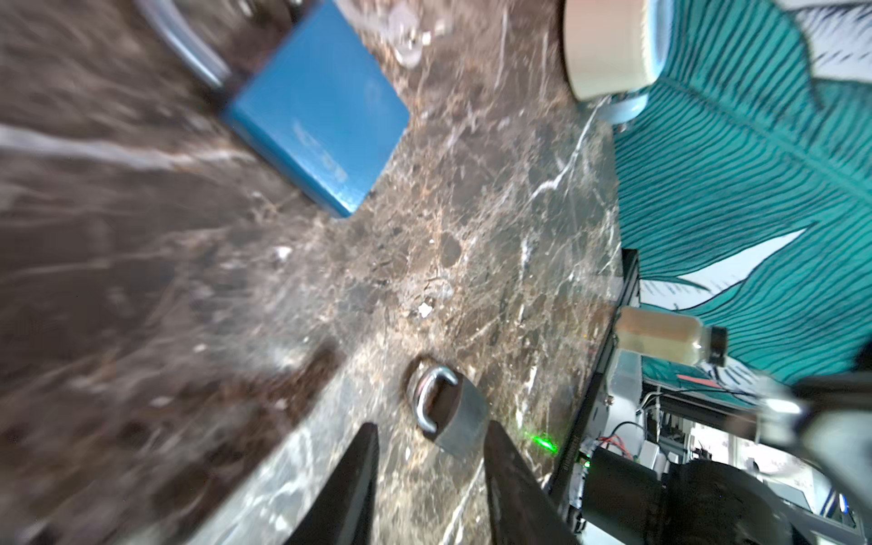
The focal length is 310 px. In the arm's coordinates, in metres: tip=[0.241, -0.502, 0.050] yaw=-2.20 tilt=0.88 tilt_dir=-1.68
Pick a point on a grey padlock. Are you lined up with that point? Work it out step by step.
Grey padlock: pixel (449, 405)
Where the gripper would land if lowered vertically: (358, 399)
Error right in the image ≈ 0.045 m
Error up in the image ≈ -0.016 m
Image right, in the arm's axes = (cos(yaw), sin(yaw)) = (cos(-2.20), sin(-2.20)) = (-0.589, -0.808)
Image up, in the arm's axes = (-sin(yaw), cos(yaw)) = (0.808, -0.589)
Move = error right × image right + error up × image up = 0.045 × (-0.589, -0.808) + (-0.016) × (0.808, -0.589) = (-0.039, -0.027) m
Goal = tip + move = (0.241, -0.502) + (-0.039, -0.027) = (0.202, -0.529) m
Length of the move = √((-0.039)² + (-0.027)²) = 0.047 m
Lined up (within 0.02 m)? 0.047 ≥ 0.02, so no
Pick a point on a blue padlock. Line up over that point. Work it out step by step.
Blue padlock: pixel (319, 112)
Where the gripper would land if lowered vertically: (358, 399)
Error right in the image ≈ -0.022 m
Error up in the image ≈ 0.090 m
Image right, in the arm's axes = (cos(yaw), sin(yaw)) = (cos(-2.20), sin(-2.20)) = (-0.589, -0.808)
Image up, in the arm's axes = (-sin(yaw), cos(yaw)) = (0.808, -0.589)
Move = error right × image right + error up × image up = -0.022 × (-0.589, -0.808) + 0.090 × (0.808, -0.589) = (0.086, -0.035) m
Goal = tip + move = (0.241, -0.502) + (0.086, -0.035) = (0.327, -0.537) m
Length of the move = √(0.086² + (-0.035)²) = 0.093 m
Lined up already (within 0.02 m)? 0.093 ≥ 0.02, so no
